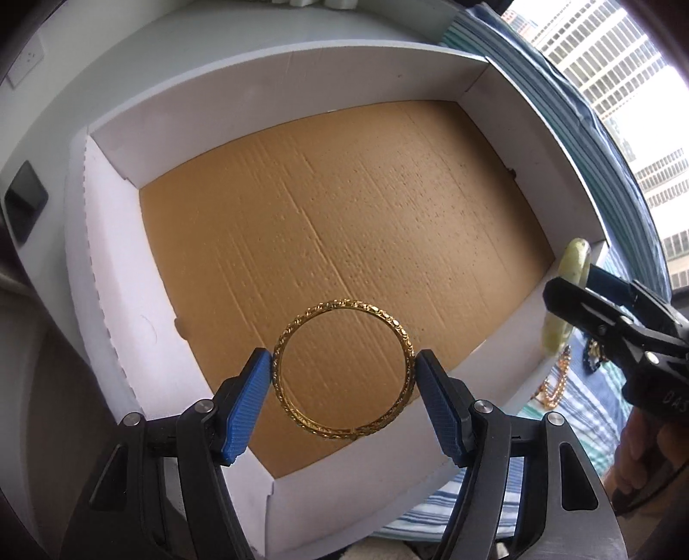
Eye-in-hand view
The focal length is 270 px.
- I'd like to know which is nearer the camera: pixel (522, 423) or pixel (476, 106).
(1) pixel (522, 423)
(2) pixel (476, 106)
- (1) pixel (522, 423)
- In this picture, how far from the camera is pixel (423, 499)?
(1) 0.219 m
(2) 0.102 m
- (2) 0.102 m
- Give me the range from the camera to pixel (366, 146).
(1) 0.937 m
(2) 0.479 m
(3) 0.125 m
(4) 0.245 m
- (4) 0.245 m
